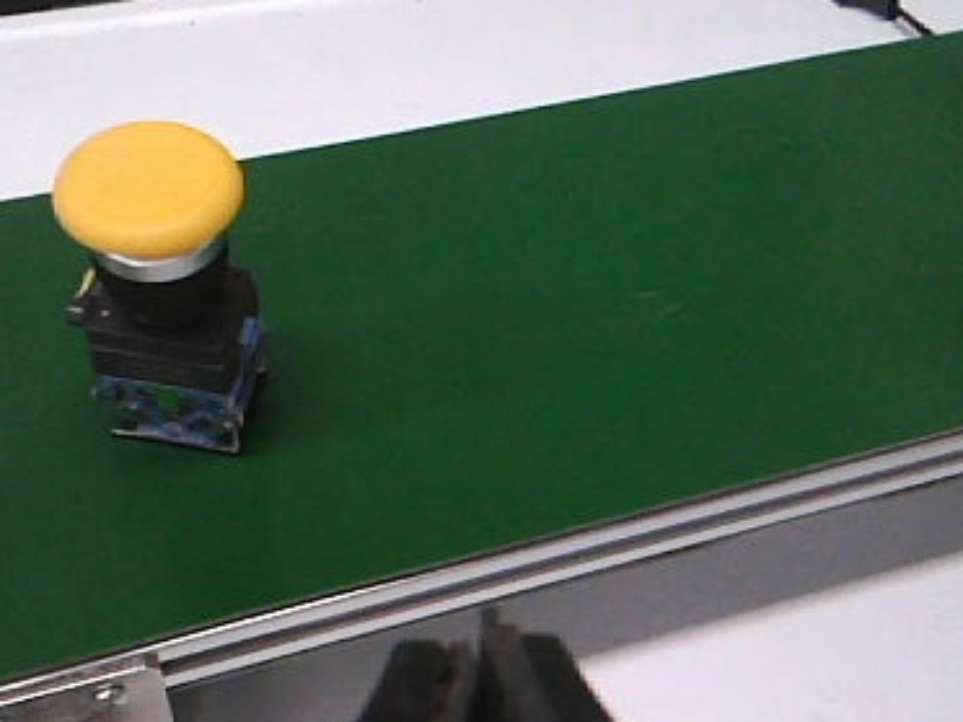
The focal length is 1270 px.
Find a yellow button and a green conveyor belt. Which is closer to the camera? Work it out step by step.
Yellow button: at (148, 190), depth ≈ 25.6 cm
Green conveyor belt: at (557, 319), depth ≈ 34.6 cm
Comparison: 25.6 < 34.6
Answer: yellow button
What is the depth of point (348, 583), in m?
0.29
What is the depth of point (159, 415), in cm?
30.2
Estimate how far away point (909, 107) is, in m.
0.41
